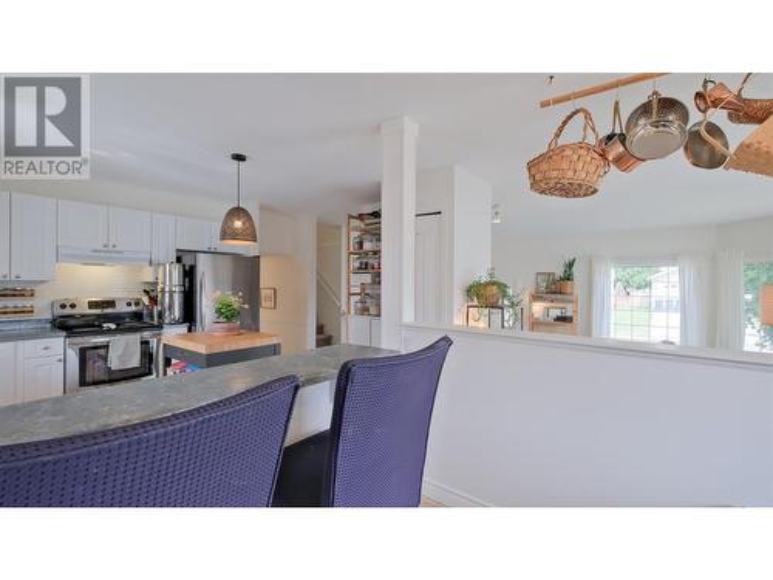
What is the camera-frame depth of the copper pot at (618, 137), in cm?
138.5
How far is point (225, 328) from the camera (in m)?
2.758
